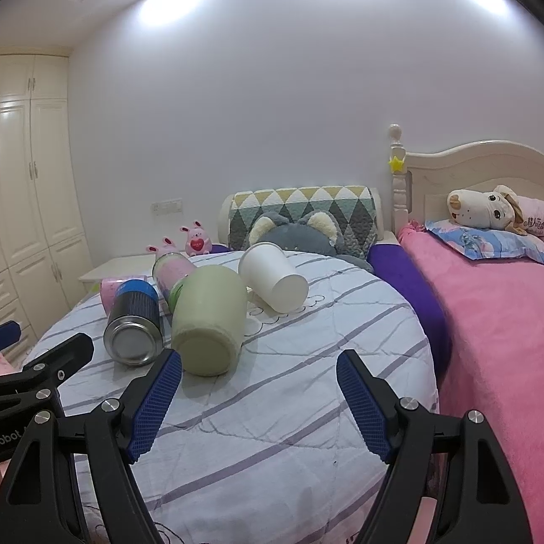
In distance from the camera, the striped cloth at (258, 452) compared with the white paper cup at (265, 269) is closer.
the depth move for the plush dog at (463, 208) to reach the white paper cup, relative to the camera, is closer
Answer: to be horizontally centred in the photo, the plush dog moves left.
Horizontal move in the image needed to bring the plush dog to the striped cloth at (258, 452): left.
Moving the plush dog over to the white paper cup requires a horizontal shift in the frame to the left.
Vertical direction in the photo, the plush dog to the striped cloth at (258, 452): down.
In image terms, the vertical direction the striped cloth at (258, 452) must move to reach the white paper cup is up.
